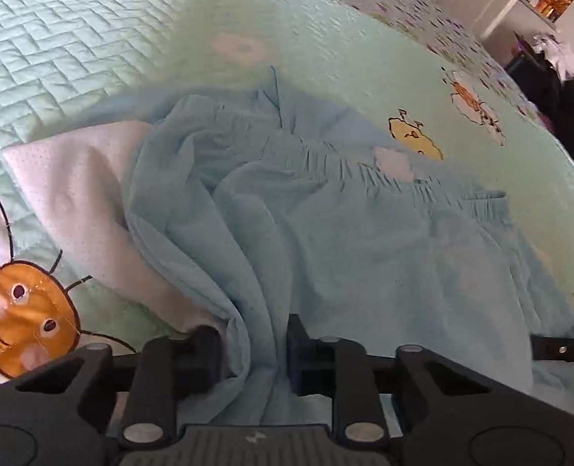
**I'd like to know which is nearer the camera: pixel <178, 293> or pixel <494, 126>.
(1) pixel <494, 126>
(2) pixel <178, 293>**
(2) pixel <178, 293>

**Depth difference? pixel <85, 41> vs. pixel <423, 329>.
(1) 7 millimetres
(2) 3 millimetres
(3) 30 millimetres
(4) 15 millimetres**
(3) 30 millimetres

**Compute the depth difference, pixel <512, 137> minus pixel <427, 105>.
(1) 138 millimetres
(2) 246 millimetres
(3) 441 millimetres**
(1) 138 millimetres

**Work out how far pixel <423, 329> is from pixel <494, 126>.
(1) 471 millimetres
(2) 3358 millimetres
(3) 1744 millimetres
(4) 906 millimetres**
(1) 471 millimetres

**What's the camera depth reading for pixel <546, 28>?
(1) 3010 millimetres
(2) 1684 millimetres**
(2) 1684 millimetres

